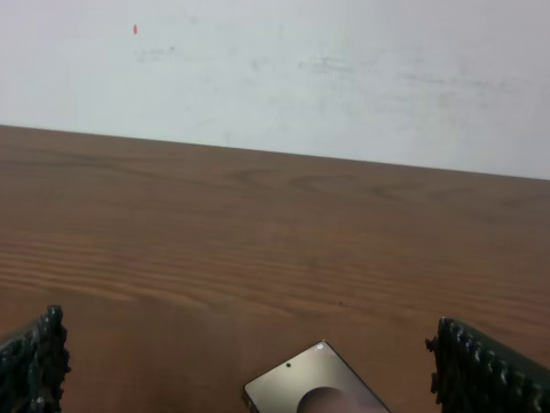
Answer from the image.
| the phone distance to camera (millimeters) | 255 |
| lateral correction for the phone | right |
